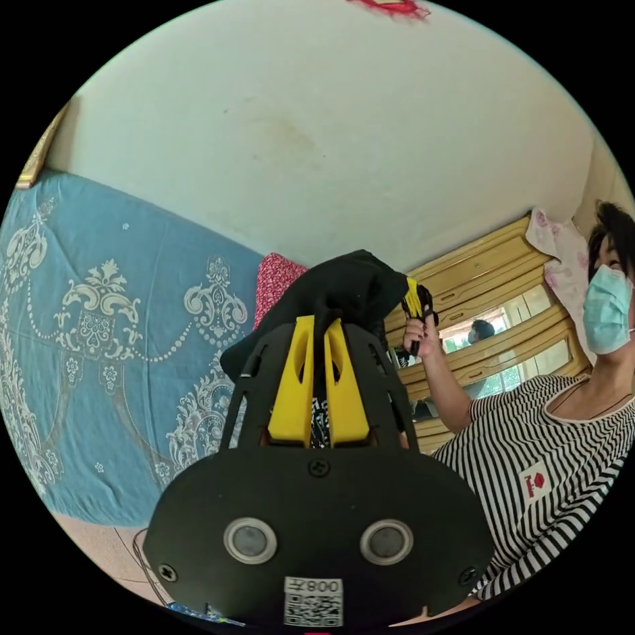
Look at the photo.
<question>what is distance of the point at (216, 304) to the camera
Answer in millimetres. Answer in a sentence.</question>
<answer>The point at (216, 304) appears at a camera distance of 621 millimetres.</answer>
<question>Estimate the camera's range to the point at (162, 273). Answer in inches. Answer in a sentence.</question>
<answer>From the lens, the point at (162, 273) is about 19.1 inches away.</answer>
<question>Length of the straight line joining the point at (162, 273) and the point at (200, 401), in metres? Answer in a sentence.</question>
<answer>A straight line from the point at (162, 273) to the point at (200, 401) would be 0.419 metres long.</answer>
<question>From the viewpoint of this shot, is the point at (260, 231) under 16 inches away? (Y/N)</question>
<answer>N</answer>
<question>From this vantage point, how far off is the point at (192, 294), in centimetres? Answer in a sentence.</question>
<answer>Along the camera's viewing axis, the point at (192, 294) is 55.7 centimetres out.</answer>
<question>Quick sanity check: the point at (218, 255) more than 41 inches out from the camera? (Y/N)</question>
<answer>N</answer>
